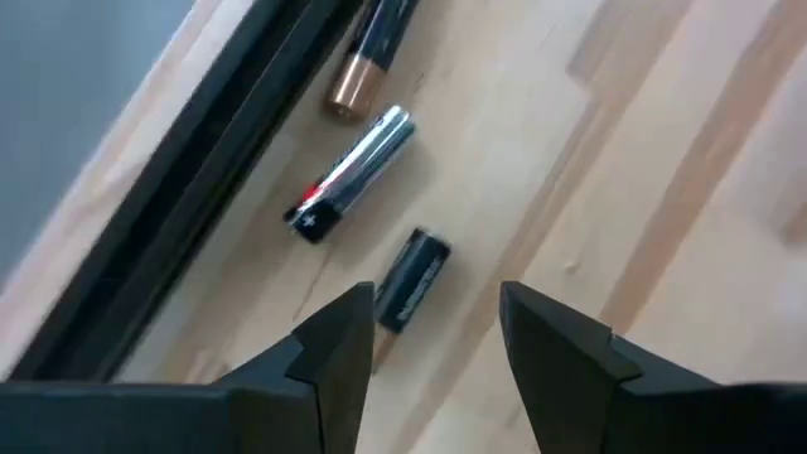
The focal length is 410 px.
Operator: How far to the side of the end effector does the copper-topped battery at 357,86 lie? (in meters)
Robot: Approximately 0.025 m to the left.
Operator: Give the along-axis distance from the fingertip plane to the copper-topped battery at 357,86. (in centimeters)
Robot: 3.5 cm from the fingertips.
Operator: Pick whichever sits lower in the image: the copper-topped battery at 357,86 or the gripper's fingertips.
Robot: The gripper's fingertips are lower in the image.
